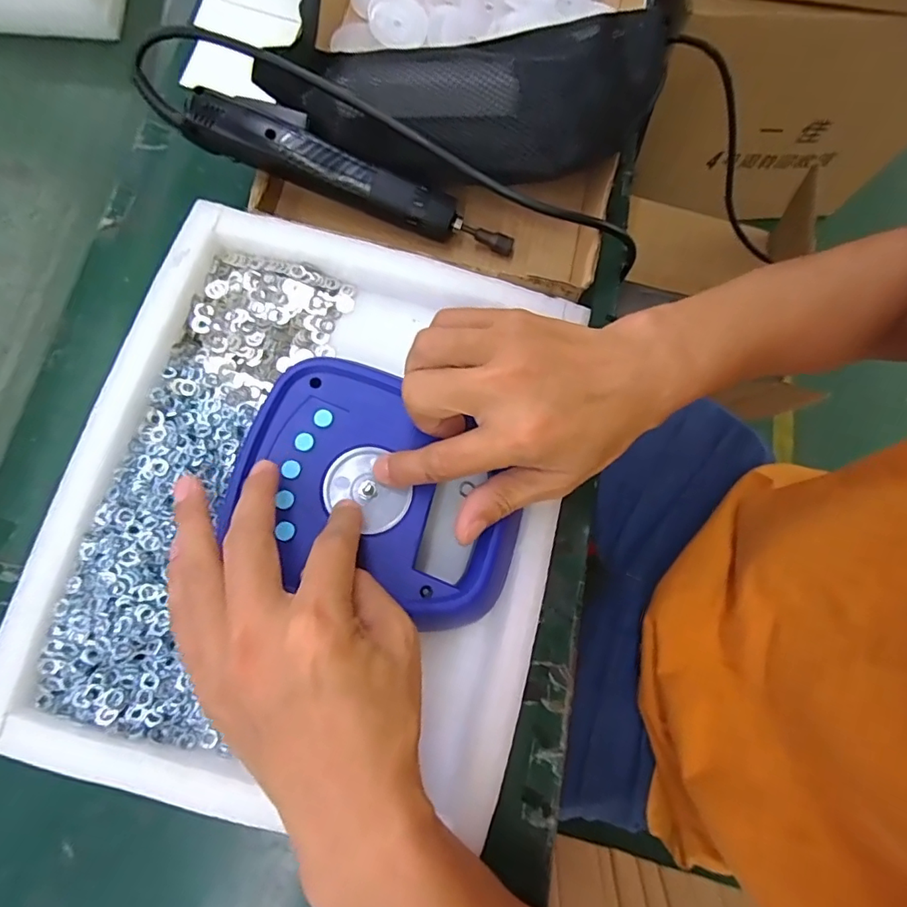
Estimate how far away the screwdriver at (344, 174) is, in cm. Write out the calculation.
Edges: (185, 110), (513, 239)
Actual span parallel to the image plane ≈ 26.5 cm
Apparent span = √((513 − 185)² + (239 − 110)²) = 352 px
Focal length ≈ 520 px
Distance = focal length × actual span / apparent span = 520 × 26.5 / 352 = 39.1 cm
